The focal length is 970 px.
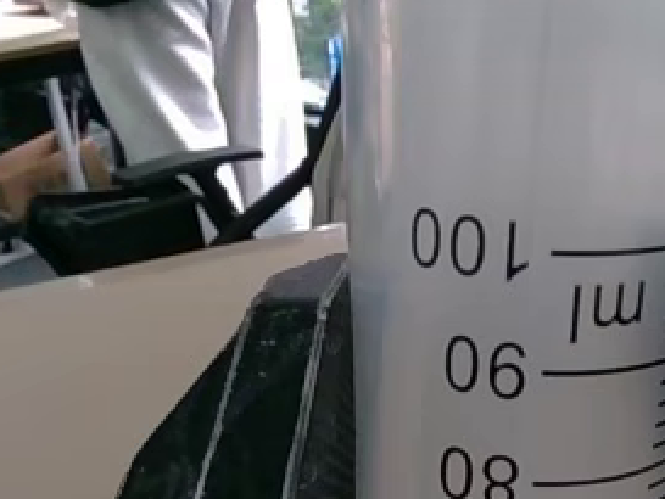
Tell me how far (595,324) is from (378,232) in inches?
0.77

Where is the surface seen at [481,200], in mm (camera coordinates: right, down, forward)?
(12, -4, 75)

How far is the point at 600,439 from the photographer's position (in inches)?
3.13

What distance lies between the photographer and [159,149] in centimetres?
111.8

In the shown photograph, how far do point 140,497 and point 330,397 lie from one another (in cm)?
1.8

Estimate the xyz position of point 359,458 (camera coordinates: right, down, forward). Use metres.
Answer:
(0.003, 0.019, 0.089)

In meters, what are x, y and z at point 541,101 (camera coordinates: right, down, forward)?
(0.016, -0.011, 0.073)

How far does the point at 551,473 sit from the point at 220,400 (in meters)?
0.03

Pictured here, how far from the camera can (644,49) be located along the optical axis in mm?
72

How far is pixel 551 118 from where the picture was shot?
0.240 feet

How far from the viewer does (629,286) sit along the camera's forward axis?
0.08m

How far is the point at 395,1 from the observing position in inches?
3.01

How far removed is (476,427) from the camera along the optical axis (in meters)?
0.08

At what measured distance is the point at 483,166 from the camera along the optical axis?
0.245 feet

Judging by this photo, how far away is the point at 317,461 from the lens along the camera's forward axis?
0.07 meters
